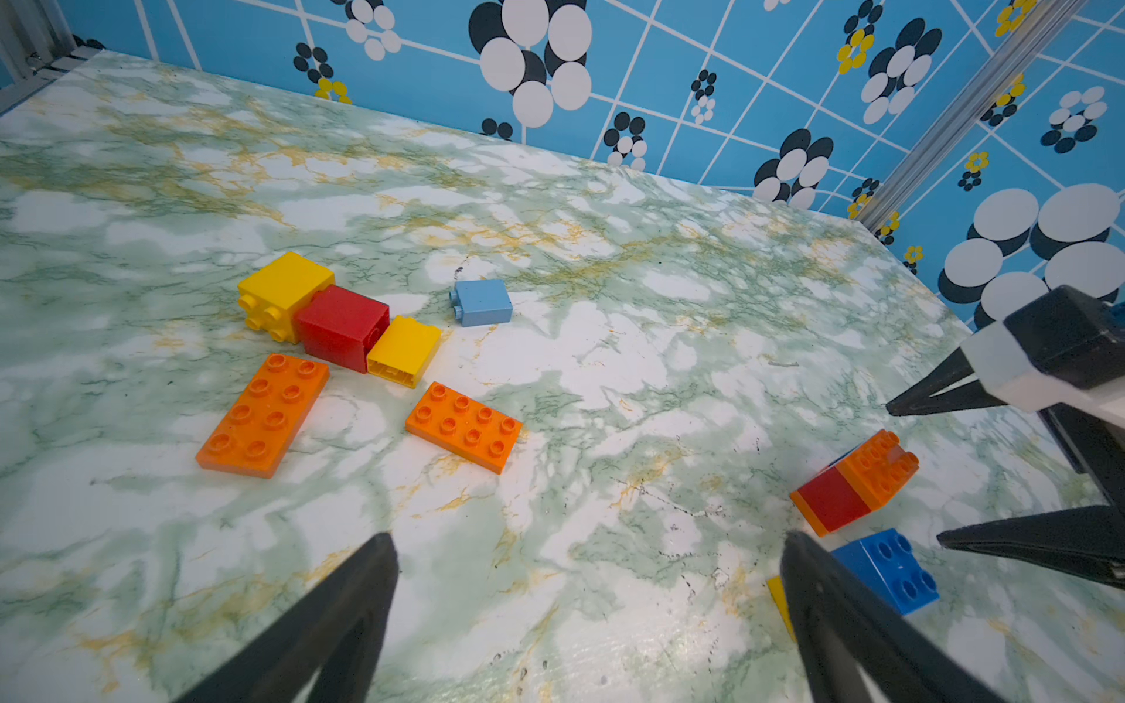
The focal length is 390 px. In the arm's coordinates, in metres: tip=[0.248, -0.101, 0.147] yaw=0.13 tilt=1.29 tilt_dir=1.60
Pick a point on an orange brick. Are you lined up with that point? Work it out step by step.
Orange brick: pixel (252, 437)
Going straight down, the gripper lands at: (486, 657)
Error right in the picture ≈ -0.137 m
Error up in the picture ≈ 0.077 m
Picture right, in the arm's axes = (cos(yaw), sin(yaw)) = (cos(0.13), sin(0.13)) = (0.992, 0.130)
Picture up, in the arm's axes = (-sin(yaw), cos(yaw)) = (-0.130, 0.992)
Move = error right * picture right + error up * picture up = -0.137 * (0.992, 0.130) + 0.077 * (-0.130, 0.992) = (-0.146, 0.059) m
Goal = tip + move = (0.248, -0.101) + (-0.146, 0.059) = (0.102, -0.042) m
Distance to move = sqrt((-0.146)^2 + 0.059^2) = 0.157 m
Lined up (within 0.02 m)? 0.157 >= 0.02, so no
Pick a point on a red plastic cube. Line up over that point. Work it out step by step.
Red plastic cube: pixel (341, 323)
Going straight down, the gripper lands at: (486, 657)
Error right in the picture ≈ -0.119 m
Error up in the picture ≈ 0.142 m
Picture right, in the arm's axes = (cos(yaw), sin(yaw)) = (cos(0.13), sin(0.13)) = (0.992, 0.130)
Picture up, in the arm's axes = (-sin(yaw), cos(yaw)) = (-0.130, 0.992)
Move = error right * picture right + error up * picture up = -0.119 * (0.992, 0.130) + 0.142 * (-0.130, 0.992) = (-0.137, 0.125) m
Goal = tip + move = (0.248, -0.101) + (-0.137, 0.125) = (0.111, 0.024) m
Distance to move = sqrt((-0.137)^2 + 0.125^2) = 0.185 m
Lined up already (within 0.02 m)? 0.185 >= 0.02, so no
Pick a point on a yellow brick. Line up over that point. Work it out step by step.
Yellow brick: pixel (400, 357)
Going straight down, the gripper lands at: (486, 657)
Error right in the picture ≈ -0.083 m
Error up in the picture ≈ 0.139 m
Picture right, in the arm's axes = (cos(yaw), sin(yaw)) = (cos(0.13), sin(0.13)) = (0.992, 0.130)
Picture up, in the arm's axes = (-sin(yaw), cos(yaw)) = (-0.130, 0.992)
Move = error right * picture right + error up * picture up = -0.083 * (0.992, 0.130) + 0.139 * (-0.130, 0.992) = (-0.100, 0.127) m
Goal = tip + move = (0.248, -0.101) + (-0.100, 0.127) = (0.148, 0.026) m
Distance to move = sqrt((-0.100)^2 + 0.127^2) = 0.162 m
Lined up already (within 0.02 m)? 0.162 >= 0.02, so no
